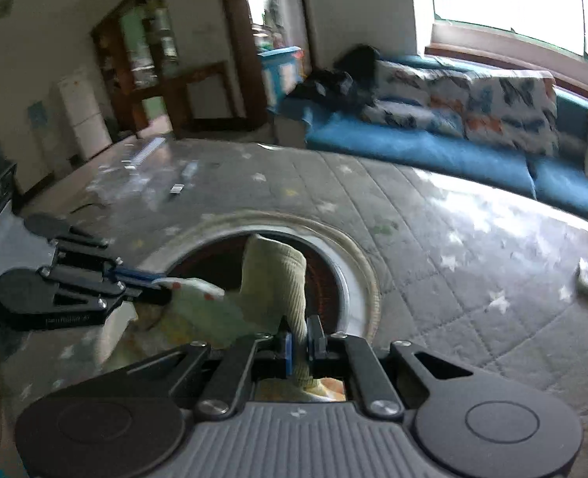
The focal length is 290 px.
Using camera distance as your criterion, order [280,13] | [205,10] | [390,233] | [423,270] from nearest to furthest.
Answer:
[423,270], [390,233], [205,10], [280,13]

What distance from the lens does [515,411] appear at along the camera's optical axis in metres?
0.041

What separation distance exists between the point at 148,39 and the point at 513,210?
3990 mm

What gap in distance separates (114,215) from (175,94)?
290.4cm

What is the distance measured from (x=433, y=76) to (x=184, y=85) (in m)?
2.229

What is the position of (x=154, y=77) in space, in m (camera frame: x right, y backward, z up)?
(-1.525, -2.556, 1.781)

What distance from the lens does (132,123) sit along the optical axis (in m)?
3.633

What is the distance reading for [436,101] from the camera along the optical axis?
4.576 ft

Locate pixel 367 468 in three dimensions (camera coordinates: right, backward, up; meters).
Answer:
(0.012, -0.036, -0.038)

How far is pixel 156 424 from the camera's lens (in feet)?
0.147

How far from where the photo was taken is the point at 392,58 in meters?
1.543

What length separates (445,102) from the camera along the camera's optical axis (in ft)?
4.490

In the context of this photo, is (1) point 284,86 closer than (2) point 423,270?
No

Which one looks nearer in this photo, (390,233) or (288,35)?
(390,233)

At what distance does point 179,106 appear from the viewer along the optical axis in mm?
2860

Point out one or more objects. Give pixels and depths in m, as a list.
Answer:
- grey quilted mat [436, 254]: 0.302 m
- blue sofa [416, 145]: 1.236 m

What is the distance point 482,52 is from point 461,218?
2093mm

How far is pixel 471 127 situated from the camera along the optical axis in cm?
128.8
